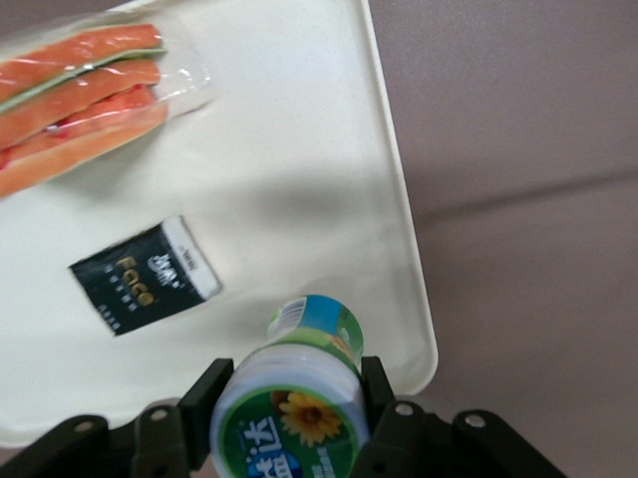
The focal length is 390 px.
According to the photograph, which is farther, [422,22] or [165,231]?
[165,231]

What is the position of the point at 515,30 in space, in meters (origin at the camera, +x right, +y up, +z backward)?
(0.096, 0.105, -0.191)

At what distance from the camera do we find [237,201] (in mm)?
234

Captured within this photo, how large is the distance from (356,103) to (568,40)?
4.29 inches

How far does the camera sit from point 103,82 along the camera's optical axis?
0.585ft

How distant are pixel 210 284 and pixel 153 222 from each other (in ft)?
0.180

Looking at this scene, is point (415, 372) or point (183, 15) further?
point (415, 372)

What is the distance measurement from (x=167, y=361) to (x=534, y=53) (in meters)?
0.300

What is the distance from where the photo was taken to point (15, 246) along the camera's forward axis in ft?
0.858

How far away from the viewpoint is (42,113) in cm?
15.5

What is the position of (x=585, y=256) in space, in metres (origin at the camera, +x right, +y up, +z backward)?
(0.153, -0.010, -0.222)

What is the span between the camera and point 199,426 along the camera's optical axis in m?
0.113

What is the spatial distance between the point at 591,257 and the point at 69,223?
0.326 meters

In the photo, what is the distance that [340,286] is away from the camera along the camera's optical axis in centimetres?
24.4

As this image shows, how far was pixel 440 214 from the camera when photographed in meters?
0.224

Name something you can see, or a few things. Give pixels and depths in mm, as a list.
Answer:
- green gum (296, 391): 118 mm

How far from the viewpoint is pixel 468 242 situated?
0.747ft

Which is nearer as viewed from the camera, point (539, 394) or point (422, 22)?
point (422, 22)
